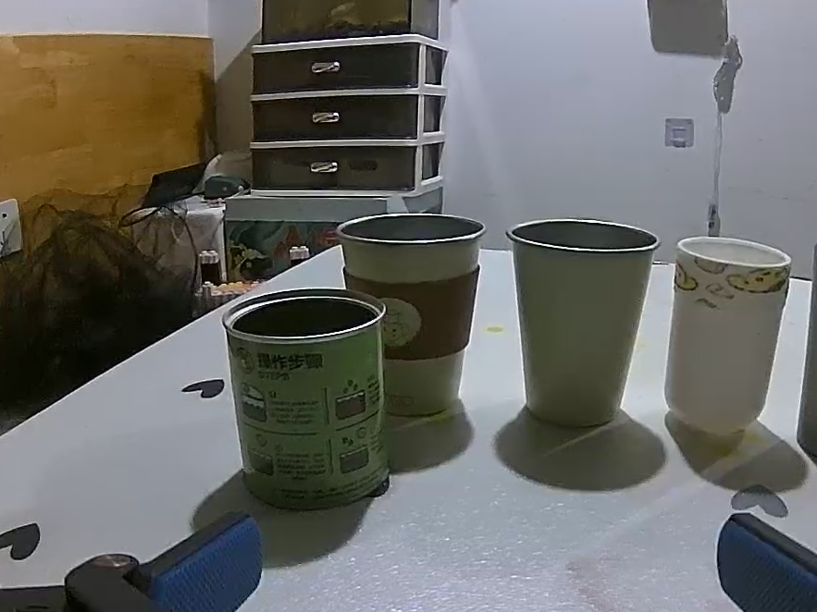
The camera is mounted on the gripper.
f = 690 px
- If every pixel's x were replaced by width minus x, which side would the white paper cup near (730, 286) land on, right or left?
= left
- Were the green printed metal cup near (303, 352) and the white paper cup near (730, 286) swapped, would the camera then see the green printed metal cup near (303, 352) to the right or left of the white paper cup near (730, 286)?
= right
